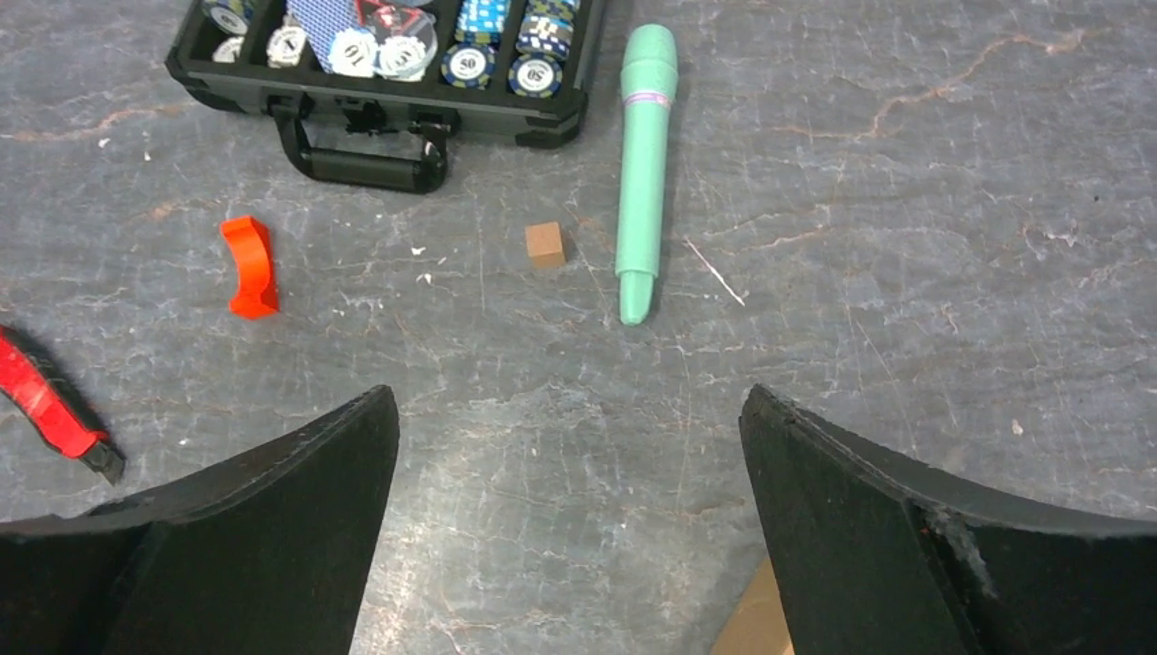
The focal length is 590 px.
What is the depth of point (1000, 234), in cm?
43.5
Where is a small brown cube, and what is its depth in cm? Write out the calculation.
Pixel: (543, 235)
Edge pixels: (541, 224), (549, 268)
Size in pixels = sqrt((549 - 541)^2 + (268 - 224)^2) = 45 px
Physical size: about 3.3 cm
Distance = focal length * physical size / size in pixels = 590 * 3.3 / 45 = 43.3 cm
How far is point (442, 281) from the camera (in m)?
0.46
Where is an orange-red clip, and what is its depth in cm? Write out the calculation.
Pixel: (243, 231)
Edge pixels: (243, 217), (255, 318)
Size in pixels = sqrt((255 - 243)^2 + (318 - 217)^2) = 102 px
Physical size: about 7.9 cm
Distance = focal length * physical size / size in pixels = 590 * 7.9 / 102 = 45.7 cm
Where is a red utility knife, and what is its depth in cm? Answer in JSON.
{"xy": [37, 388], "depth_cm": 44.2}
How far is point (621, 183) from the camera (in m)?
0.47
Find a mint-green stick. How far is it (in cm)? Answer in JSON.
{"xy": [648, 78], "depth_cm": 44.4}
